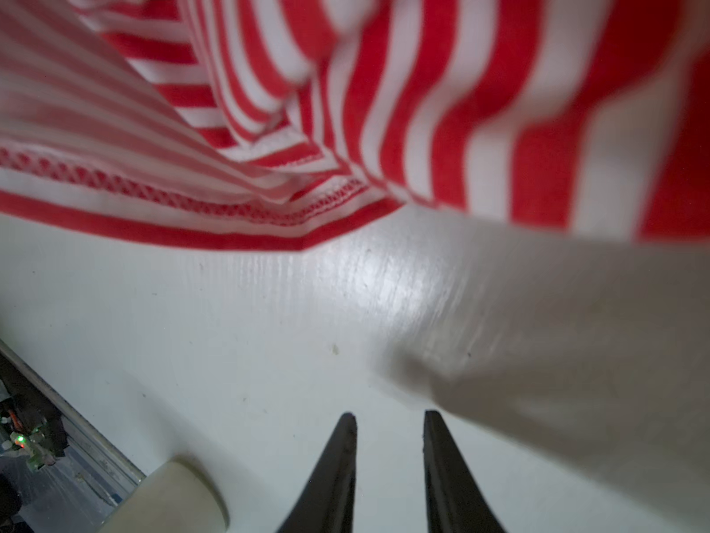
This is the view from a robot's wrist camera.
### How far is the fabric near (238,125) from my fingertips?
My estimate: 9.1 centimeters.

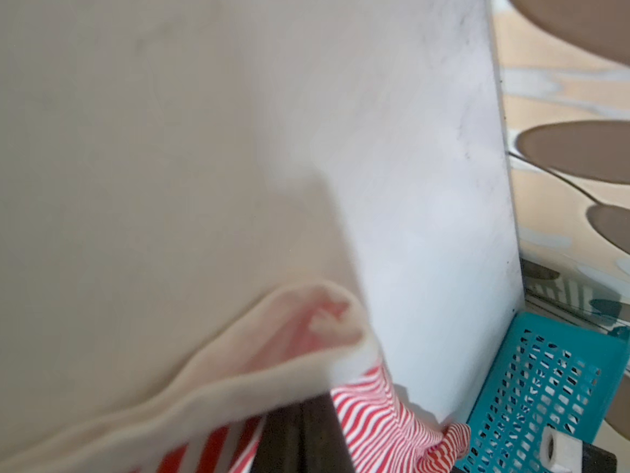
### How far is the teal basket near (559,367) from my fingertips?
My estimate: 44.5 centimeters.

